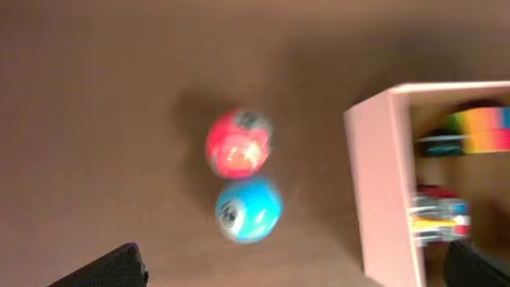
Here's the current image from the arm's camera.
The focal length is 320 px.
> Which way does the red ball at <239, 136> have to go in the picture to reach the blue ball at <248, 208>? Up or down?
Down.
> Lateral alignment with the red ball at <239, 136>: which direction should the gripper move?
Left.
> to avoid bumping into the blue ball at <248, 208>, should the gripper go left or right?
Right.
